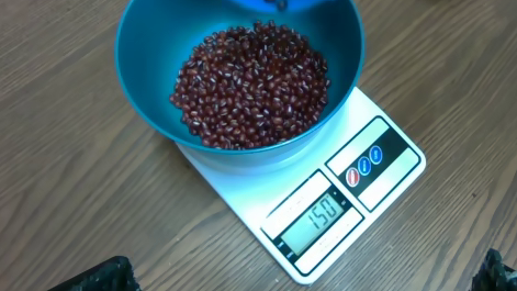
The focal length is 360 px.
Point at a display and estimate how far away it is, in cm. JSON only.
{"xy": [315, 221], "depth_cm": 28.8}
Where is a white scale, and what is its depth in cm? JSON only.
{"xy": [311, 196], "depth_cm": 29.2}
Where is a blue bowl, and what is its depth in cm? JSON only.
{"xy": [179, 9], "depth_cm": 28.0}
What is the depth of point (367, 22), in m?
0.376
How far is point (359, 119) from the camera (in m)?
0.314
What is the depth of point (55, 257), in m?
0.285
